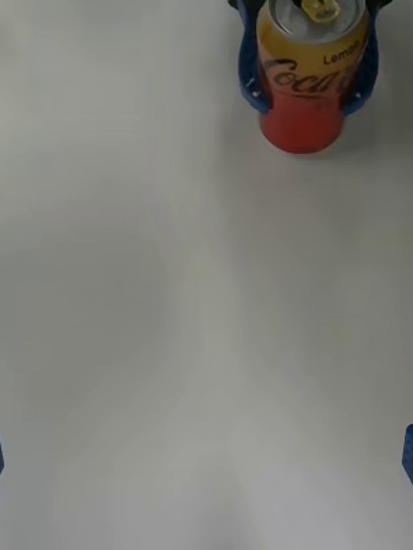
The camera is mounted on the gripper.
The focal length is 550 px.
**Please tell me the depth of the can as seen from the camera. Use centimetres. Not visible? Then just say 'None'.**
Depth: 29.8cm.

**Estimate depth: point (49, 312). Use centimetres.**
37.7cm, roughly.

